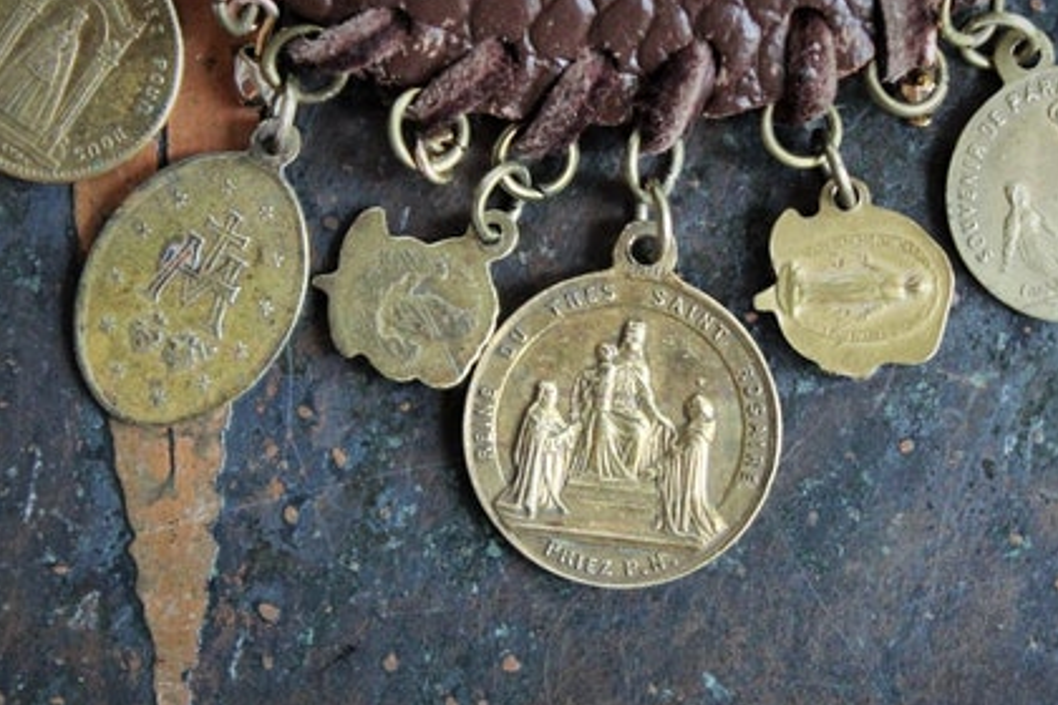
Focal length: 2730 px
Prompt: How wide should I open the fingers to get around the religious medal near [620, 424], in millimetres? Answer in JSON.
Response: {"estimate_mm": 24}

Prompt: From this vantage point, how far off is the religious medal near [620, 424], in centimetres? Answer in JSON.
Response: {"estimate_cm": 20.7}

